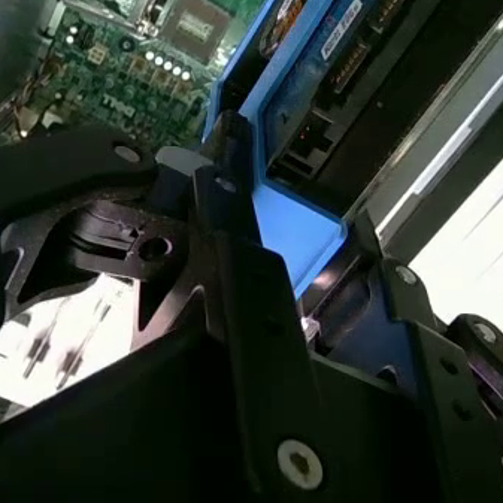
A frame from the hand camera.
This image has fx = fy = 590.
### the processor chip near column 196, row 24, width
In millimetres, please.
41 mm, roughly.

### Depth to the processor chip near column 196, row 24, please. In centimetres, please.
Roughly 42.0 cm from the viewpoint.

